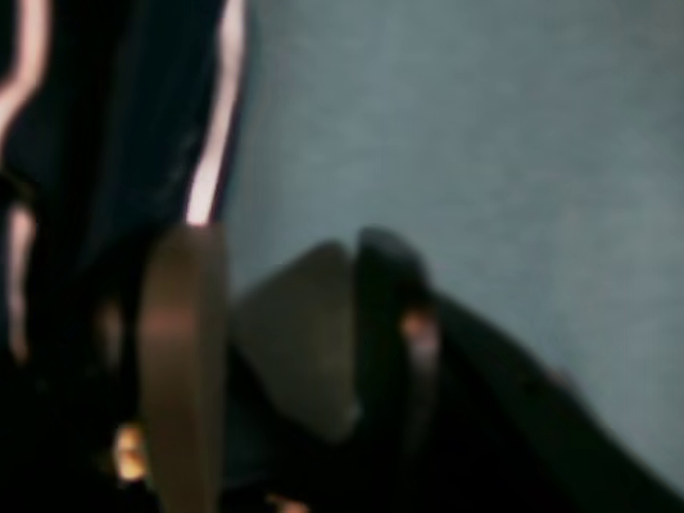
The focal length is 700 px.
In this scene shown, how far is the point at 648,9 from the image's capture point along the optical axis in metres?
0.118

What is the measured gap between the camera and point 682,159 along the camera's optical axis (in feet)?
0.395

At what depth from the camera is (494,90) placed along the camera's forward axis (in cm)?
11.8

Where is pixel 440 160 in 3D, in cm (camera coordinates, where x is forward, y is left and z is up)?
(11.8, -1.6, 1.5)

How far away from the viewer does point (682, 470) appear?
0.405 ft

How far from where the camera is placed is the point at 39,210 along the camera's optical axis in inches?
4.08

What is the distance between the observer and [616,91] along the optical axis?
0.390 feet

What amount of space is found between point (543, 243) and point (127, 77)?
7.0cm

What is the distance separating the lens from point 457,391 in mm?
83

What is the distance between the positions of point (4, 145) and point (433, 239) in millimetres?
68

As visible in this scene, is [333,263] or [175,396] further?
[333,263]

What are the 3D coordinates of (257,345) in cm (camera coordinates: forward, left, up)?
(10.4, 1.3, -1.3)

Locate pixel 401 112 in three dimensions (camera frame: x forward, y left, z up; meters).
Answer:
(0.117, -0.009, 0.023)

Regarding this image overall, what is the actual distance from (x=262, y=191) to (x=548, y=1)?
54 mm

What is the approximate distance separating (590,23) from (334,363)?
0.067 meters

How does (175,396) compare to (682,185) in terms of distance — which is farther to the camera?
(682,185)

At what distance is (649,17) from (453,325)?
63 mm

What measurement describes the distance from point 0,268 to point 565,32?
0.095 m

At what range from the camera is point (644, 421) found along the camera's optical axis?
0.402ft

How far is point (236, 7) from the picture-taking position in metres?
0.111

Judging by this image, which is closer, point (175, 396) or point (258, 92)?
point (175, 396)
